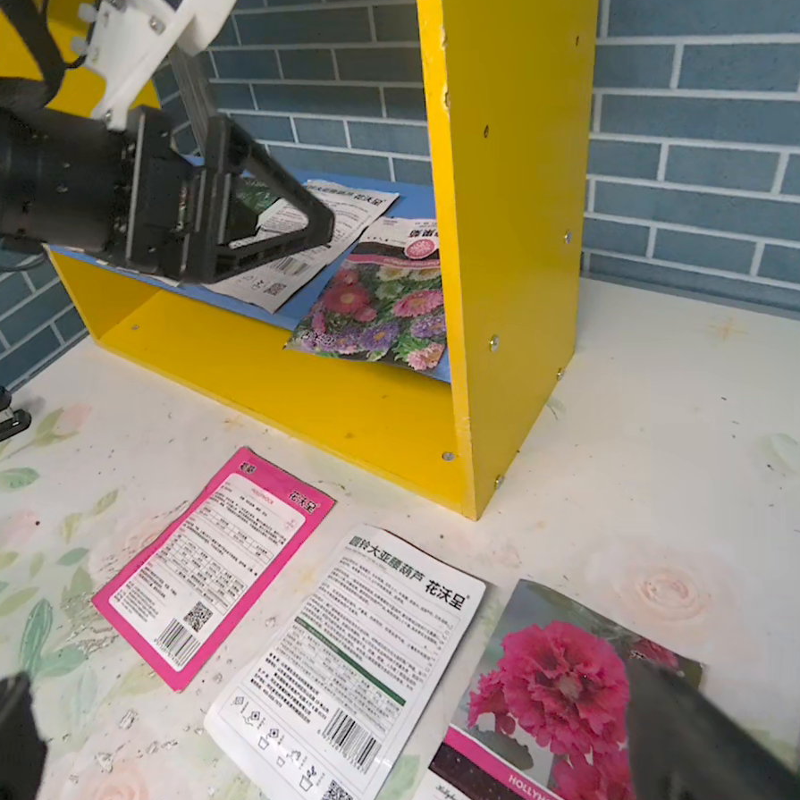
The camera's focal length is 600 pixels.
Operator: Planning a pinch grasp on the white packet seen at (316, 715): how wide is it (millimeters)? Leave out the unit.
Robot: 105
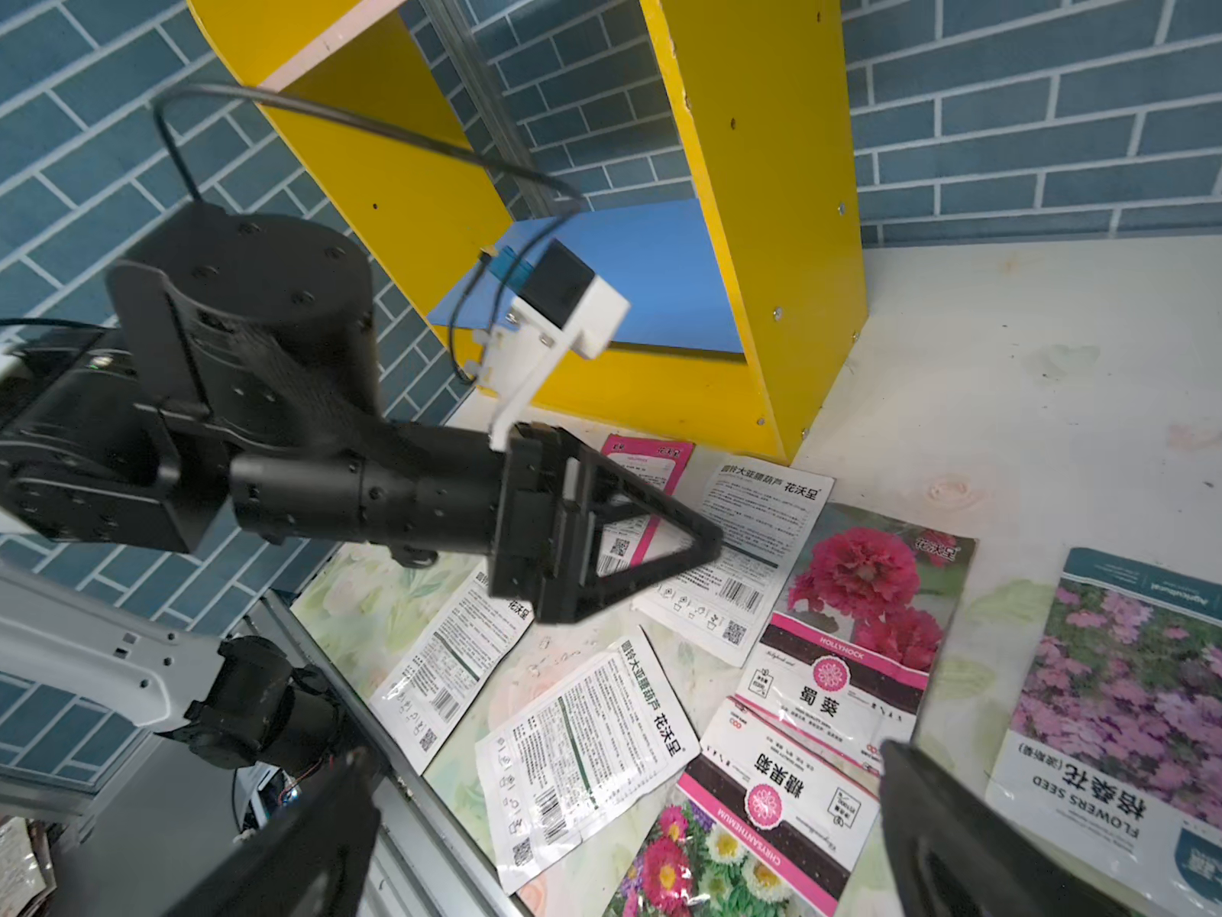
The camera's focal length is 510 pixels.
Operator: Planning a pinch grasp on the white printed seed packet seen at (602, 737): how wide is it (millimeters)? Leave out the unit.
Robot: 113
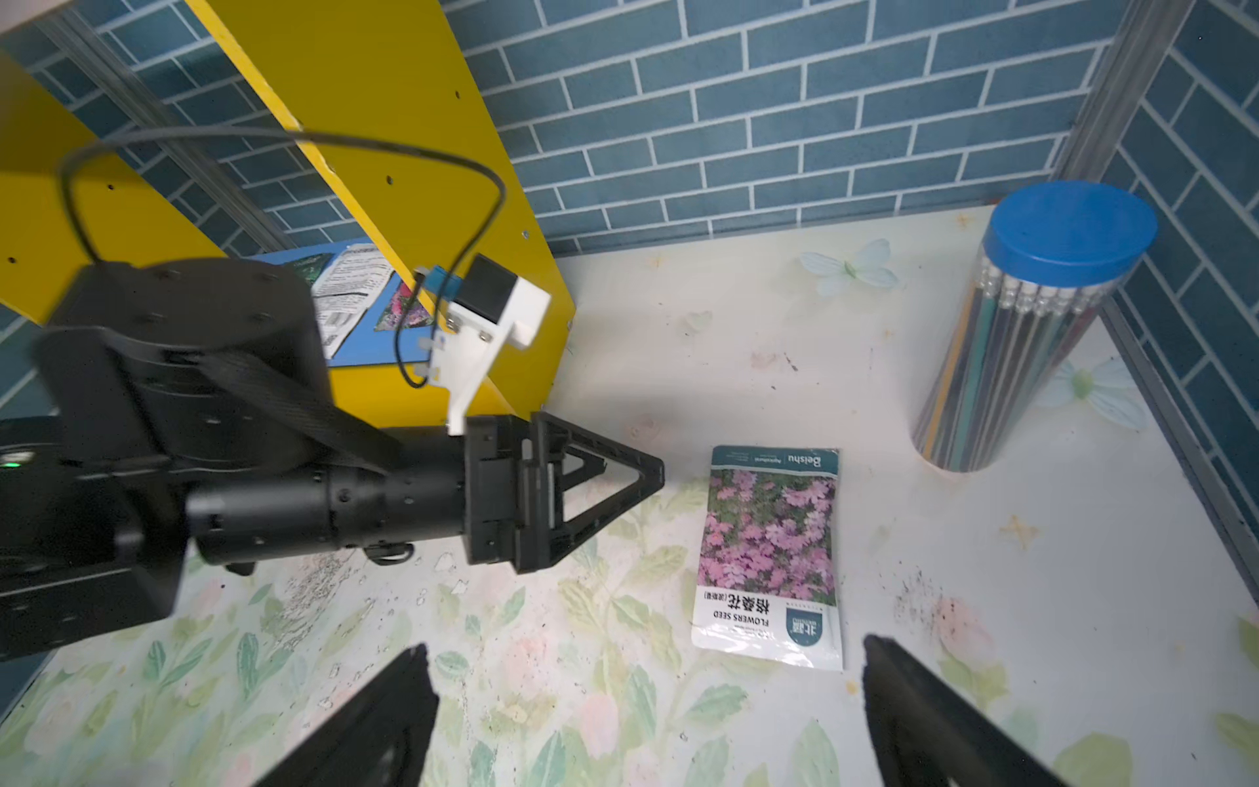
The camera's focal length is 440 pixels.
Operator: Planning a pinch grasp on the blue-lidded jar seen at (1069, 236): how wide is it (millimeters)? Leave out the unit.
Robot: 66
